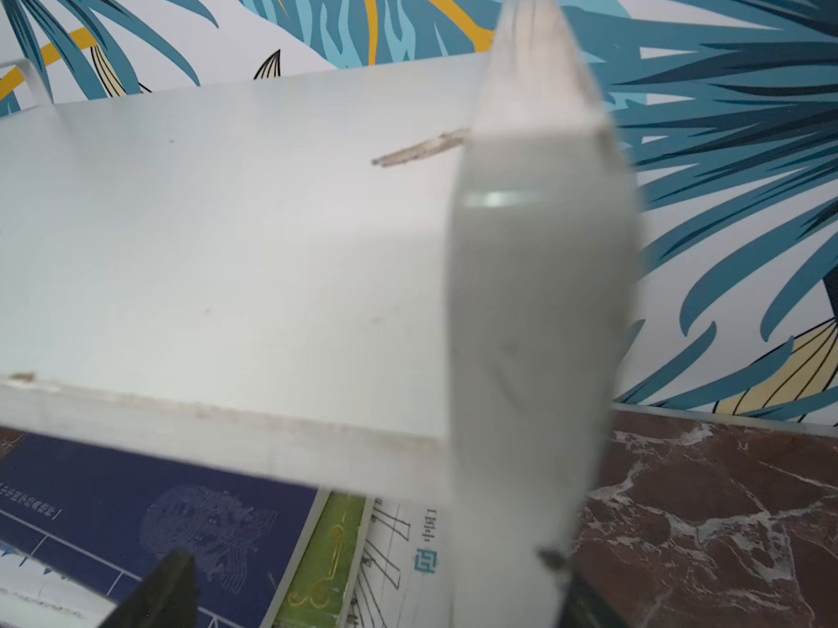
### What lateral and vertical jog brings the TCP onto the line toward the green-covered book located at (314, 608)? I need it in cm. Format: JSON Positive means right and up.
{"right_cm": -1.9, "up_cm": -8.8}

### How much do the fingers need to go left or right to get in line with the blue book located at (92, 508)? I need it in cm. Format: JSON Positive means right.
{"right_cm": -12.9}

